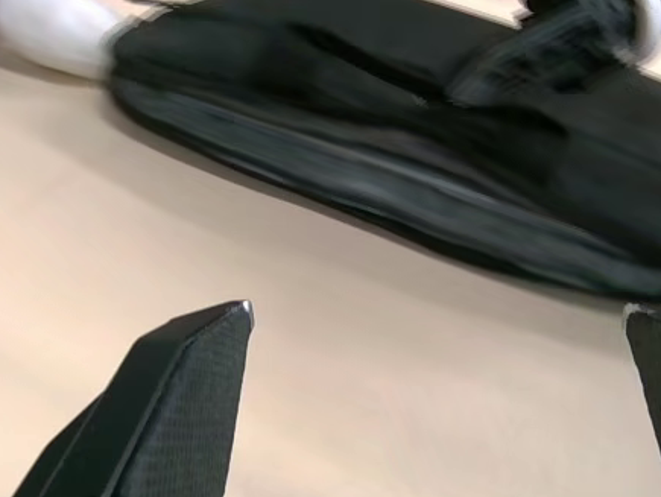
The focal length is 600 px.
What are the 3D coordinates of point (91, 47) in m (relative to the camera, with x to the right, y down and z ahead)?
(-0.135, -0.113, 0.353)

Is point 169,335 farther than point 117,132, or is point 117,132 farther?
point 117,132

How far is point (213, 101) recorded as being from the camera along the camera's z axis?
33.4 centimetres

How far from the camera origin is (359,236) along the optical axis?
32.3 centimetres

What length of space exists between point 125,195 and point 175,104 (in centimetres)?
5.9

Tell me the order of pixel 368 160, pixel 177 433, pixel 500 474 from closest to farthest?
pixel 177 433, pixel 500 474, pixel 368 160

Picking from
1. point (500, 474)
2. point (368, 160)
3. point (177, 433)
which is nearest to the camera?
point (177, 433)

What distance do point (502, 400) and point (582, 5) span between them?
0.20m

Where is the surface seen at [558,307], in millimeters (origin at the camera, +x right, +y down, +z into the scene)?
(115, 30, 294)

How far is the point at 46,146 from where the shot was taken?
33.3 cm

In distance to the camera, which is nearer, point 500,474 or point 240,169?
point 500,474

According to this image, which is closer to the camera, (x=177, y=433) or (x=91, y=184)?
(x=177, y=433)

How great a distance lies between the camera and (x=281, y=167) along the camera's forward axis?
32.1 centimetres

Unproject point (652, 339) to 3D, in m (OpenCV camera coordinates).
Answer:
(0.049, 0.014, 0.088)

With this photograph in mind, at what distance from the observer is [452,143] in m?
0.32

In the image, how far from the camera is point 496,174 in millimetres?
307

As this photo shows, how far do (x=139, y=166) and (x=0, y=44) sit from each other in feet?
0.50

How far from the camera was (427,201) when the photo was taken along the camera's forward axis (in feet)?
1.00

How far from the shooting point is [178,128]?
33.2cm

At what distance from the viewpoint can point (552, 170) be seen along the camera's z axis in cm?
31.2

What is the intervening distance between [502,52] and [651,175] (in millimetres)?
110

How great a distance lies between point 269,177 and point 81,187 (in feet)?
0.31

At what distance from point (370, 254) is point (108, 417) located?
0.829 feet
